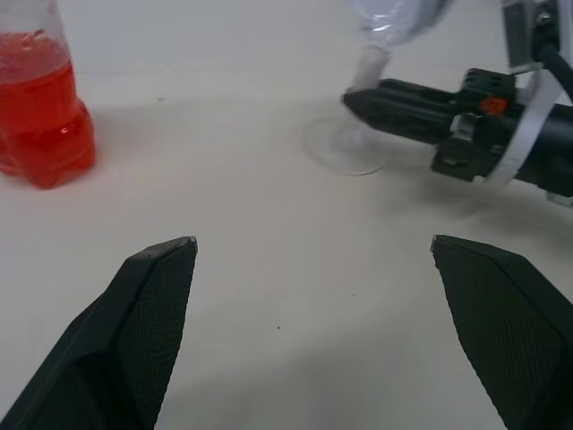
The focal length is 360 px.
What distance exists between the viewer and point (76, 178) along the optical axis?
0.776ft

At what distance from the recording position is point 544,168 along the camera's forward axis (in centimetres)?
19.3

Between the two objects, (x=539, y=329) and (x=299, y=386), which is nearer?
(x=539, y=329)

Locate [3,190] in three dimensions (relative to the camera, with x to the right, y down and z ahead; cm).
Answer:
(-18.1, -1.7, 22.2)

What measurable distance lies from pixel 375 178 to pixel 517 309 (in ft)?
0.671

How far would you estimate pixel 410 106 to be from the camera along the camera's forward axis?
227 millimetres

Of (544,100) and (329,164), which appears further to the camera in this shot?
(329,164)

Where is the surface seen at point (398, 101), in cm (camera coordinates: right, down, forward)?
(7.5, -7.6, 23.0)

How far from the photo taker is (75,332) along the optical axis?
0.198 feet

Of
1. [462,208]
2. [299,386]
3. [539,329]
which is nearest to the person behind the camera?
[539,329]

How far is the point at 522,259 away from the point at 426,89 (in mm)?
191

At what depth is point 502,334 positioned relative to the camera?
2.81 inches

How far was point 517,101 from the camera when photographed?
0.653ft

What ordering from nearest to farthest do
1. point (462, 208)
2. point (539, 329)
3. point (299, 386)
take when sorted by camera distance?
point (539, 329), point (299, 386), point (462, 208)

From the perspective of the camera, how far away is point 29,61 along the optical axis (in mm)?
174

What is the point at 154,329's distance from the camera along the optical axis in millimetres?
71

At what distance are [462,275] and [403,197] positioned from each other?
0.173 m

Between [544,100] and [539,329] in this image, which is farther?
[544,100]

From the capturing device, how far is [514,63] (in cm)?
19.1

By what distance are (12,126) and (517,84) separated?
0.953ft

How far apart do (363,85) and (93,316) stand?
0.227 m

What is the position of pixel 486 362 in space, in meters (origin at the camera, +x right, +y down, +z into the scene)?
(0.044, 0.032, 0.077)
